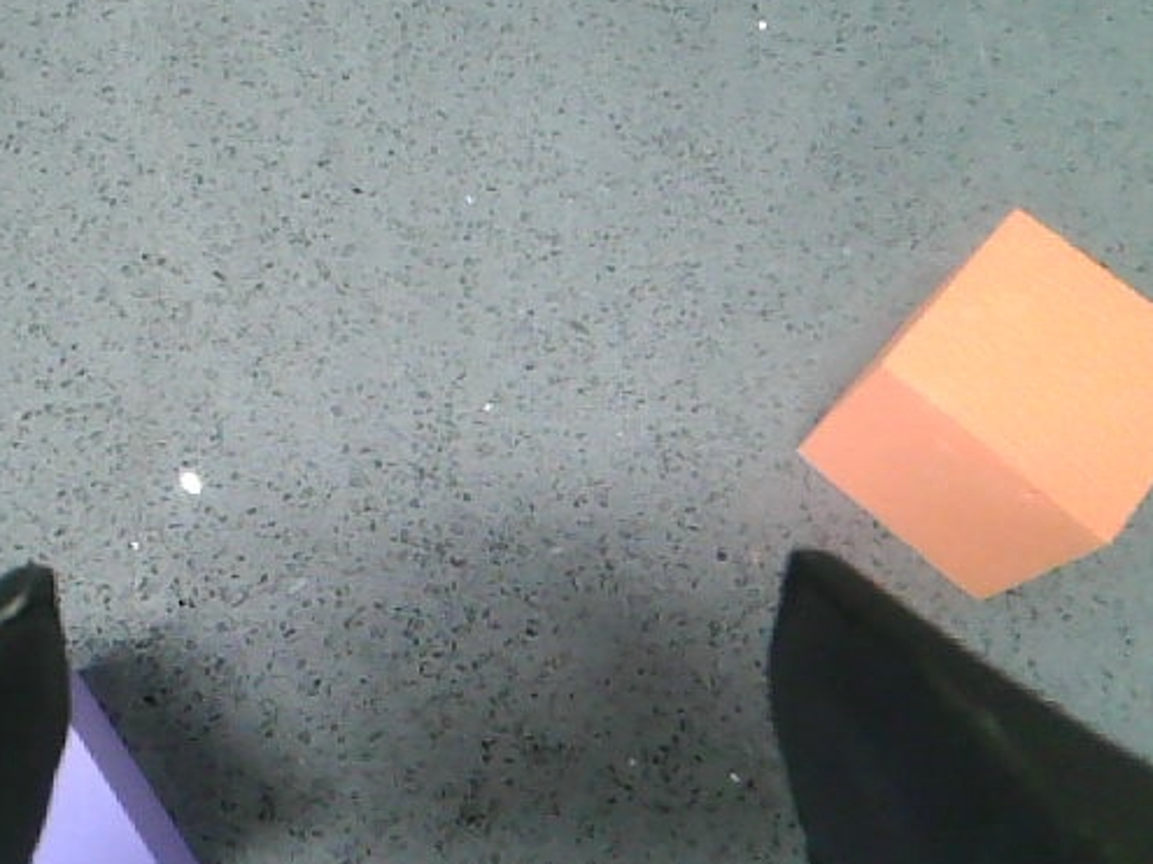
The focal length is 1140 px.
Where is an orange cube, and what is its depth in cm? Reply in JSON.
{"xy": [1002, 438], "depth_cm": 25.8}
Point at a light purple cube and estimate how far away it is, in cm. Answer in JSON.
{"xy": [112, 858], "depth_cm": 21.5}
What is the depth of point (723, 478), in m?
0.316
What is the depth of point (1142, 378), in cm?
26.5
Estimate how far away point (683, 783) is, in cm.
28.2
